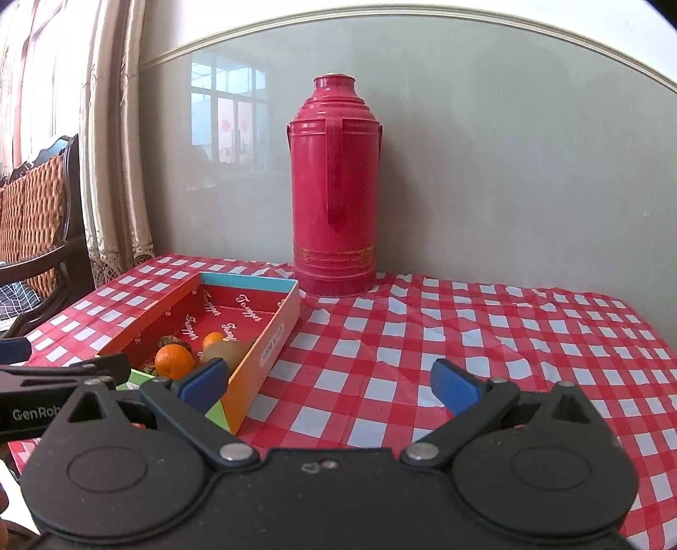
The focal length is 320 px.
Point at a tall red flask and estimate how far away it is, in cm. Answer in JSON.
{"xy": [334, 132], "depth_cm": 37.2}
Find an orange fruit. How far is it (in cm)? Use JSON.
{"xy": [174, 361], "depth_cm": 27.5}
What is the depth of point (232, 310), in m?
0.46
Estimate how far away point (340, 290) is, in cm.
50.4
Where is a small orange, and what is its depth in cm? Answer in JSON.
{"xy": [215, 336], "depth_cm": 34.6}
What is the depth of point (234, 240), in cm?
69.7
